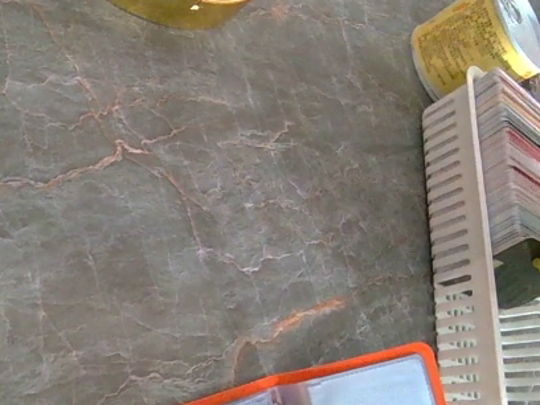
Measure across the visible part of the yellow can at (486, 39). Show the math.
True size ≈ 9.1 cm
Endpoints: (418, 74), (534, 16)
Size in the image = √((534 - 418)² + (74 - 16)²) = 130 px
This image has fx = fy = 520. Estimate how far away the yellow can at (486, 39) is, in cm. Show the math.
Depth = focal length × true size / size in the image = 520 × 9.1 / 130 = 36.4 cm
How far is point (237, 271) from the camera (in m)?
0.23
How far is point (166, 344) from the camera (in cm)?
19.7
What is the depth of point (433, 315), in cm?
31.6
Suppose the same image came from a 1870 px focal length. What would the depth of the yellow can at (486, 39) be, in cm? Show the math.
Depth = focal length × true size / size in the image = 1870 × 9.1 / 130 = 130.9 cm
